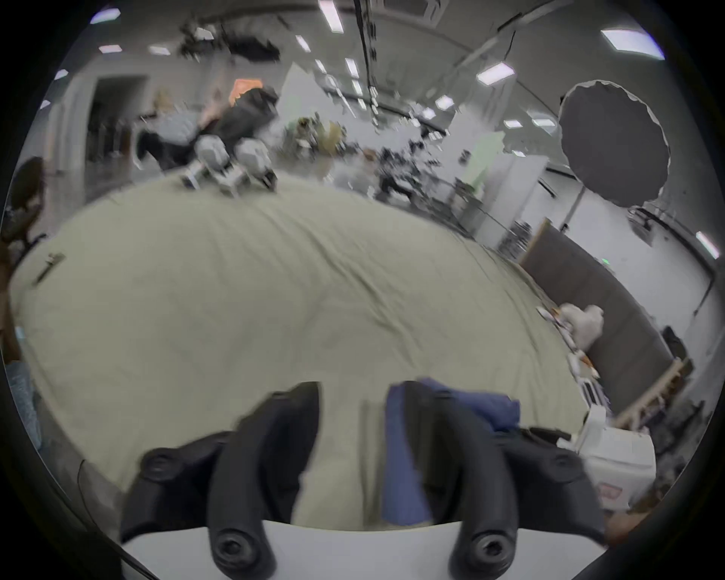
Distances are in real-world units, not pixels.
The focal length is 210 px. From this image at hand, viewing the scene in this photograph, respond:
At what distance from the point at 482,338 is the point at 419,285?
0.547 feet

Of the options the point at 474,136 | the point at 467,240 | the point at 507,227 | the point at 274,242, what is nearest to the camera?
the point at 274,242

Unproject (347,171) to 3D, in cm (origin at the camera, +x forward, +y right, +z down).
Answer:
(447.2, -35.6, -275.7)

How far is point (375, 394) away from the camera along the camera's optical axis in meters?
0.210

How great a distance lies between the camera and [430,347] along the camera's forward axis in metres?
0.299

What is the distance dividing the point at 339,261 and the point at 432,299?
19.3 cm

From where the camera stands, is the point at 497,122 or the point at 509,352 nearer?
the point at 509,352

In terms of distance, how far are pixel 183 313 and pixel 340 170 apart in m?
5.084

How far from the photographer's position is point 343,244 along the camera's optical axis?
0.451 meters

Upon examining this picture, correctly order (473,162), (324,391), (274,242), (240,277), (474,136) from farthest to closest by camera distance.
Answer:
(474,136) → (473,162) → (274,242) → (240,277) → (324,391)

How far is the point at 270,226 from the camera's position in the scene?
407 millimetres

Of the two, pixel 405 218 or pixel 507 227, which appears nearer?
pixel 405 218

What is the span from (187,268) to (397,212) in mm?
822

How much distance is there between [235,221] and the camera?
1.229ft

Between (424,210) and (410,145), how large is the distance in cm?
128.0

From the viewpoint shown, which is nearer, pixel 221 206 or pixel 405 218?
pixel 221 206

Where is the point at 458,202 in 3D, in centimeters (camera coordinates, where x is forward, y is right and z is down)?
(410.5, 206.9, -192.6)

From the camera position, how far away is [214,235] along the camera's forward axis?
1.030ft

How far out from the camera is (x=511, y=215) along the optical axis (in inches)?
92.33

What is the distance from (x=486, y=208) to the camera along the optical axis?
307.3cm

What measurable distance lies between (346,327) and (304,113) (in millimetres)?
6994

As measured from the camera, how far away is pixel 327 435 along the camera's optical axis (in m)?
0.160

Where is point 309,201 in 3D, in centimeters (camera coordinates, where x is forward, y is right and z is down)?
(61.6, -16.8, -27.8)
